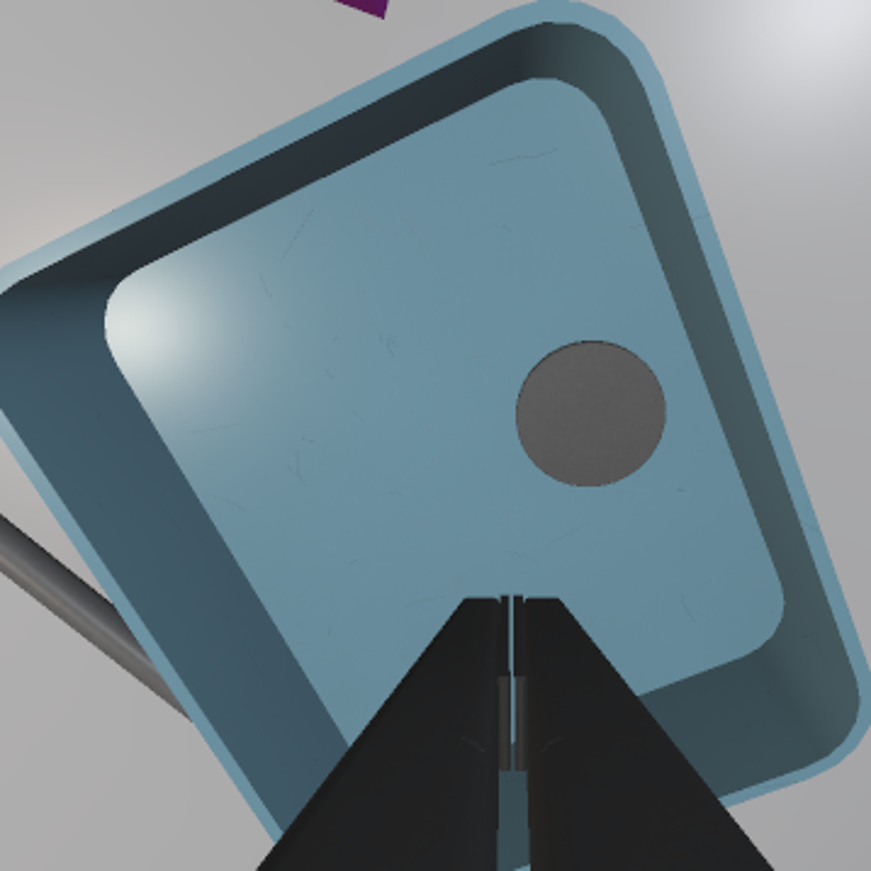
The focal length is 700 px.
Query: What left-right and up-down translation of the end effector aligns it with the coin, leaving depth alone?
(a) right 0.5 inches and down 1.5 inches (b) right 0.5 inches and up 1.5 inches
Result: b
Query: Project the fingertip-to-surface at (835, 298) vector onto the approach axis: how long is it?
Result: 0.2 inches.
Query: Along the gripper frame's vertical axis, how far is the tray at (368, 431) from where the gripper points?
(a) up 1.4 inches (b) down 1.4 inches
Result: a
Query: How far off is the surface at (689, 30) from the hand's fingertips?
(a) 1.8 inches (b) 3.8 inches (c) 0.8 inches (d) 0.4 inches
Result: b
